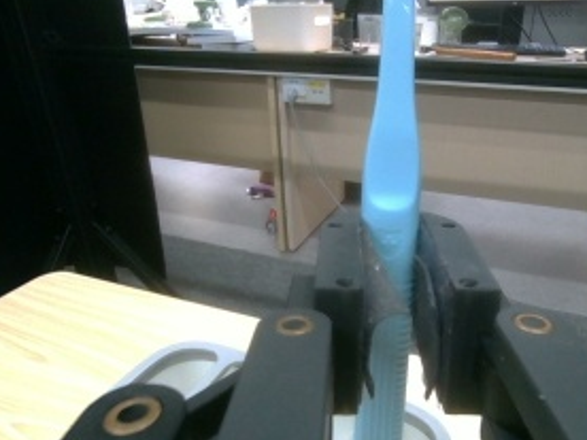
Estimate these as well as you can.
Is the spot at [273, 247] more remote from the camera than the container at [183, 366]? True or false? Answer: True
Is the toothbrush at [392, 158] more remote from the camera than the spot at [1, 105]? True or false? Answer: False
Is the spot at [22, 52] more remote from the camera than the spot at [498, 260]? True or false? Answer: False
